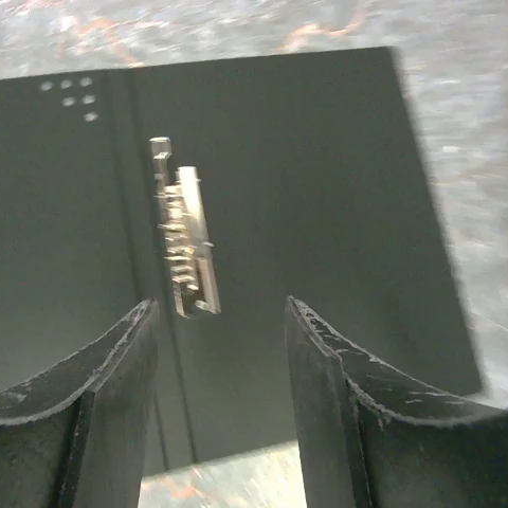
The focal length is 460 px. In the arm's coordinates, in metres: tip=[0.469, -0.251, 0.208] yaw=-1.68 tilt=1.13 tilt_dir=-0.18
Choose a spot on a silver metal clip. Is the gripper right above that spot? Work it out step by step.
Silver metal clip: at (182, 217)
Where the gripper would land: (189, 343)
Error right in the picture ≈ -0.006 m
Error up in the picture ≈ 0.094 m
Picture right, in the arm's axes = (cos(yaw), sin(yaw)) = (cos(-1.68), sin(-1.68)) = (-0.109, -0.994)
Picture up, in the arm's axes = (-sin(yaw), cos(yaw)) = (0.994, -0.109)
Move = error right × picture right + error up × picture up = -0.006 × (-0.109, -0.994) + 0.094 × (0.994, -0.109) = (0.094, -0.004) m
Target = tip + move = (0.469, -0.251) + (0.094, -0.004) = (0.563, -0.255) m
Distance to move = √(0.094² + (-0.004)²) = 0.094 m
Lined up (within 0.02 m)? 0.094 ≥ 0.02, so no
